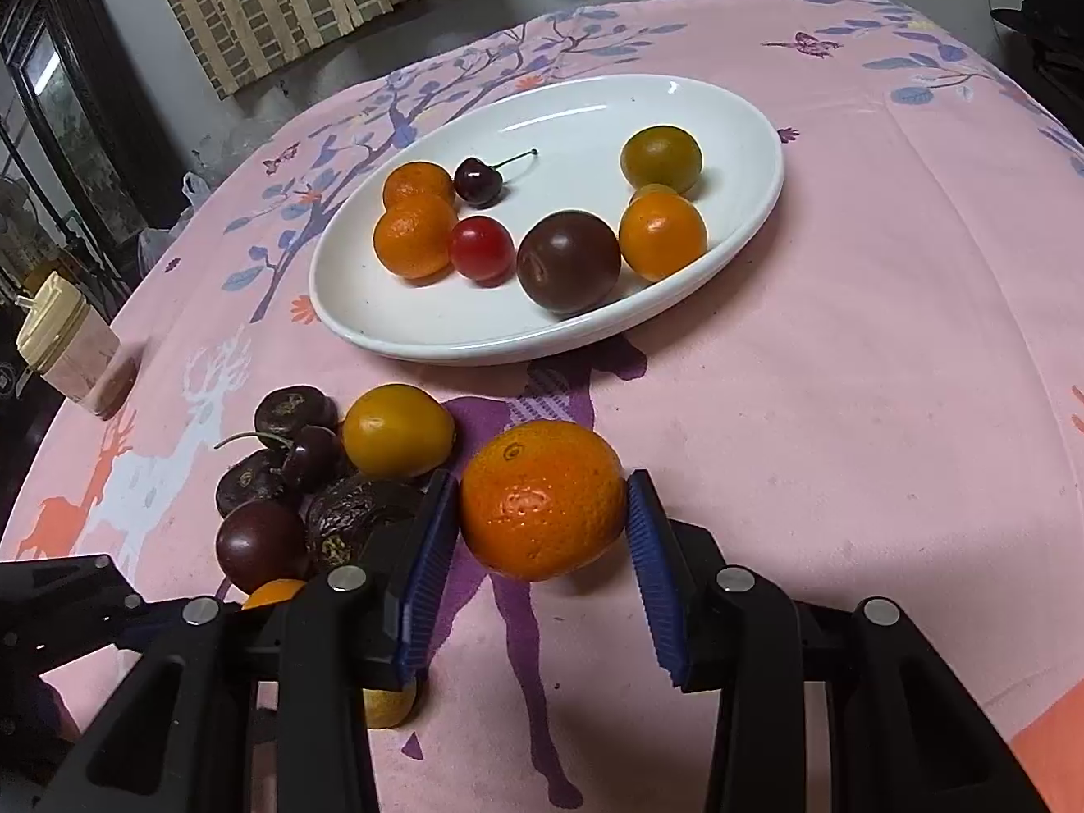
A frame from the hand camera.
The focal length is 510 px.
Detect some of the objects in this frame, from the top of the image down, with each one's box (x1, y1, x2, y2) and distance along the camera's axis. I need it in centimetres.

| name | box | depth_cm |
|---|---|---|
| white oval plate | [309, 75, 784, 365] | 31.1 |
| dark red cherry | [454, 149, 537, 208] | 27.7 |
| red cherry tomato | [449, 216, 515, 283] | 22.0 |
| dark red cherry | [280, 425, 342, 493] | 18.1 |
| wrinkled dark passion fruit | [302, 474, 423, 573] | 13.8 |

